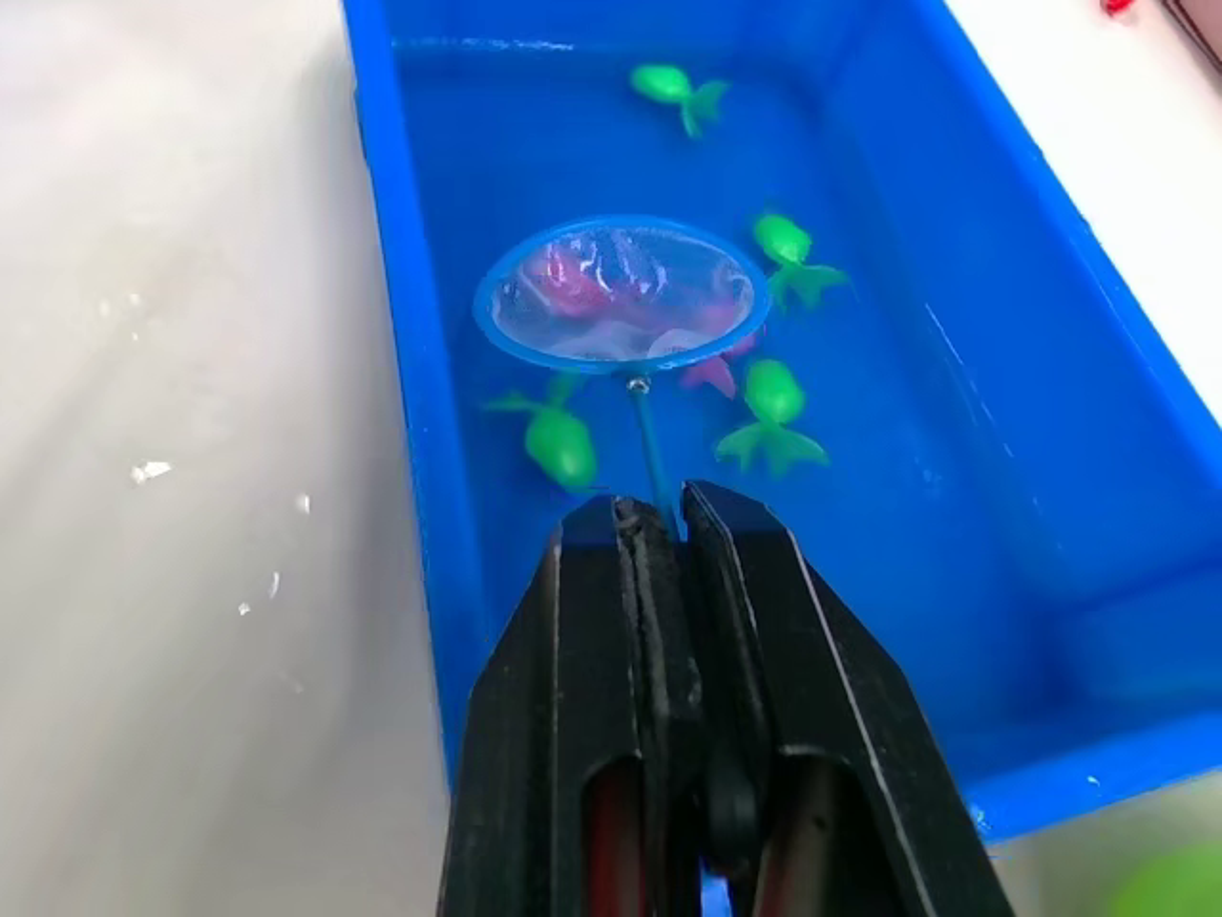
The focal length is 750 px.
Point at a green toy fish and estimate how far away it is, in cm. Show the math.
Location: (663, 85)
Edges: (633, 87), (719, 113)
Span in pixels = sqrt((719 - 633)^2 + (113 - 87)^2) = 90 px
Real span ≈ 3.5 cm
Distance = focal length * real span / span in pixels = 750 * 3.5 / 90 = 29.2 cm
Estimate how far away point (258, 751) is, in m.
0.19
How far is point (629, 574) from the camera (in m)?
0.07
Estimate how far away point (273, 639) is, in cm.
19.9
